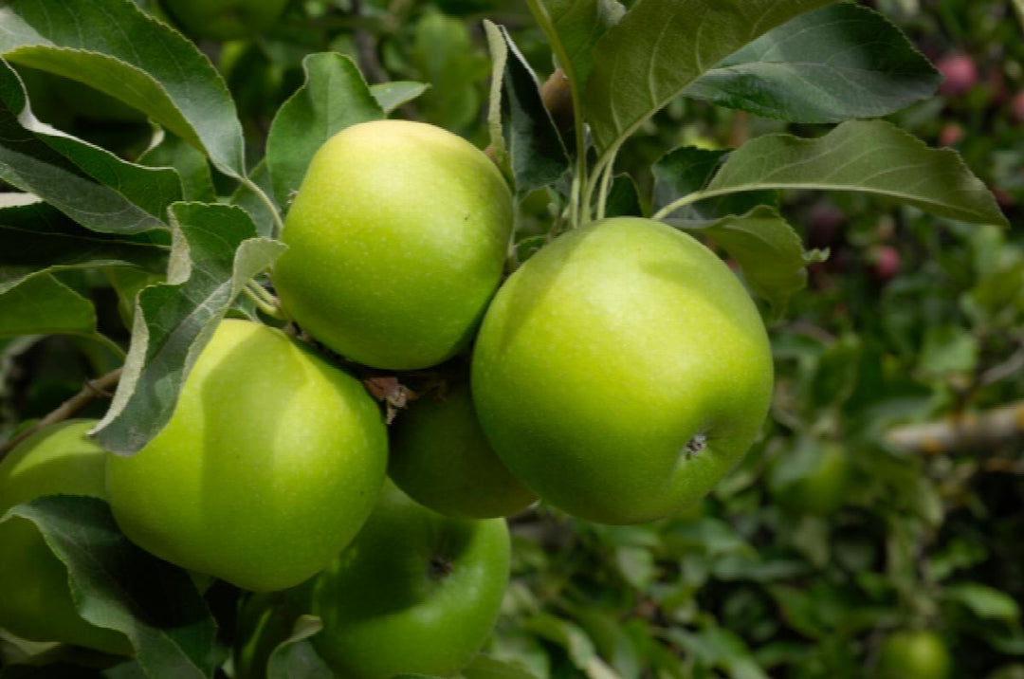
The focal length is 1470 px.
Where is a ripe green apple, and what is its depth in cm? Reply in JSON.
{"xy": [622, 371], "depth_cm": 35.7}
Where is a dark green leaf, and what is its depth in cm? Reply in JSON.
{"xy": [861, 170], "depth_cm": 40.5}
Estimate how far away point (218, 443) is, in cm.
36.9
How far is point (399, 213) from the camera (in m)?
0.37
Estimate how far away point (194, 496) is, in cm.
36.8
